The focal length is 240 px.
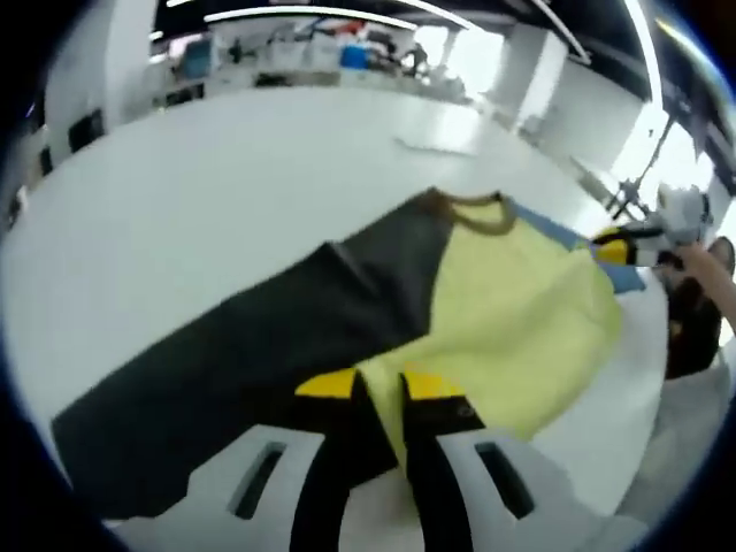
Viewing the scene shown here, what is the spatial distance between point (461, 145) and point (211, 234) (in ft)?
1.601

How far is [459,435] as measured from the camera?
6.1cm

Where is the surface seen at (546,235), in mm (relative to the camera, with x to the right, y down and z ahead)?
(235, -48, 281)

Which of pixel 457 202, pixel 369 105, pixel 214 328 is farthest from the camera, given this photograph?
pixel 369 105

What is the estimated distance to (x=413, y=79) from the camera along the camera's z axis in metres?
1.847

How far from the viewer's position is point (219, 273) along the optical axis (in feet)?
0.500

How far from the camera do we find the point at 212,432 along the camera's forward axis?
8.5 centimetres

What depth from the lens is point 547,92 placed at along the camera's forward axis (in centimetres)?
266.5

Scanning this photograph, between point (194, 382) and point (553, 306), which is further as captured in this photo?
point (553, 306)

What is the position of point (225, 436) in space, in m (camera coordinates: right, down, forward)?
(-0.079, 0.087, 0.087)

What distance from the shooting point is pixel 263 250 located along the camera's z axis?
0.174 m

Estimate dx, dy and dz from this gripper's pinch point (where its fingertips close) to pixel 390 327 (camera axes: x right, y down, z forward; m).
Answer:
(0.010, -0.014, 0.027)

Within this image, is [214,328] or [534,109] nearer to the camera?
[214,328]

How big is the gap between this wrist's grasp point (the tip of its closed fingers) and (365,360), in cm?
1.1

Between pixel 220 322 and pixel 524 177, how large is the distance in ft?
1.852

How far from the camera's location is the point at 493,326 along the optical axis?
162mm

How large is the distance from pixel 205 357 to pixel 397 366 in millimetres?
114

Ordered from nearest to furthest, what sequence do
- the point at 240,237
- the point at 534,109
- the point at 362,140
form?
1. the point at 240,237
2. the point at 362,140
3. the point at 534,109

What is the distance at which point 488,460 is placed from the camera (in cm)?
5.1

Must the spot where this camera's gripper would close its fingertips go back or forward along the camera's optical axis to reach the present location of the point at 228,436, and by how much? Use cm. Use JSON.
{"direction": "back", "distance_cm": 3.7}

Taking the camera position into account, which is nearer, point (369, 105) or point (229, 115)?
point (229, 115)

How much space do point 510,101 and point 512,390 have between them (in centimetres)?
475.8

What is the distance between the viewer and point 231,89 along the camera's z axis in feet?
4.273

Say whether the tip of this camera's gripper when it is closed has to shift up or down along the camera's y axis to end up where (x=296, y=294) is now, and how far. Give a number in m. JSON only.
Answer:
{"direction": "up", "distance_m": 0.034}

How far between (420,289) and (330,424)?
4.79 inches

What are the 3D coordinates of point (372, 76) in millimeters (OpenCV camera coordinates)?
(-53, -1728, 1701)

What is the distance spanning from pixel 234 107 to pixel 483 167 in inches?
23.23
